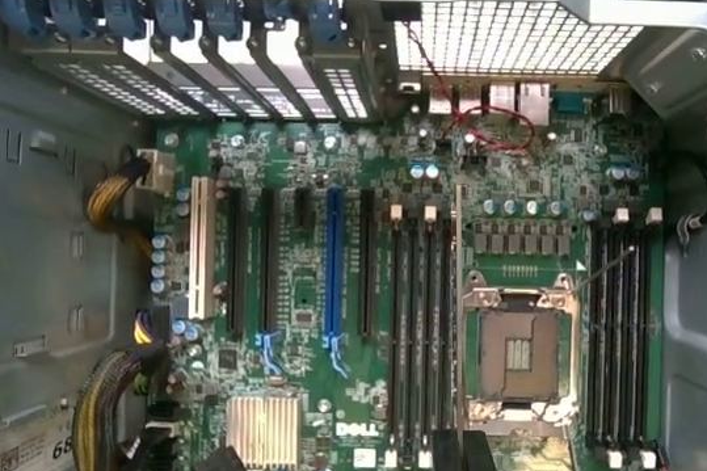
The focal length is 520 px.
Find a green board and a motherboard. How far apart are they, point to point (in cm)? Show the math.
Green board: at (564, 177), depth ~ 32.5 cm
Motherboard: at (374, 286), depth ~ 32.2 cm
Gap across the image ~ 13.8 cm
Depth gap = 32.5 - 32.2 = 0.3 cm
Distance = sqrt(gap across the image**2 + depth gap**2) = sqrt(13.8**2 + 0.3**2) = 13.8 cm
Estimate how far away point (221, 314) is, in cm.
32.5
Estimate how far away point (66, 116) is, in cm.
25.3
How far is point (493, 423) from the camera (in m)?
0.32
